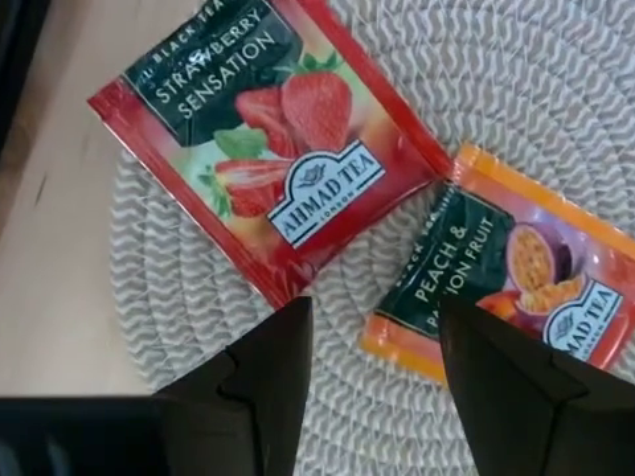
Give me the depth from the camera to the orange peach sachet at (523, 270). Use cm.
11.9 centimetres
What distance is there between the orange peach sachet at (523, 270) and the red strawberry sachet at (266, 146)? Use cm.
8.0 centimetres
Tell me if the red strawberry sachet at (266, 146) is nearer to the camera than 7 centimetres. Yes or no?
no
